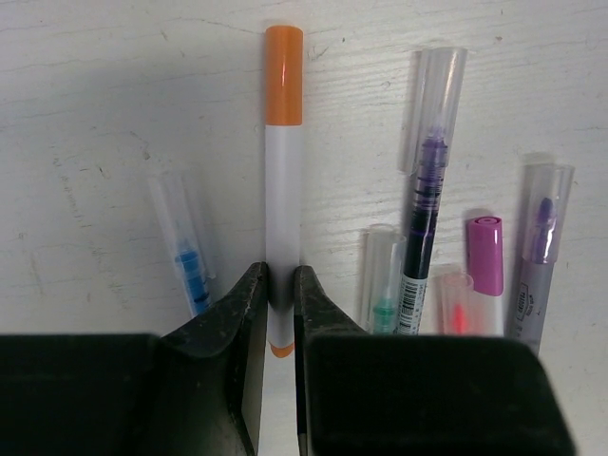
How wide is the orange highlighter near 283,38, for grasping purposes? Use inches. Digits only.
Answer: 0.5
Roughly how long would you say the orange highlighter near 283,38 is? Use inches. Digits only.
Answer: 4.9
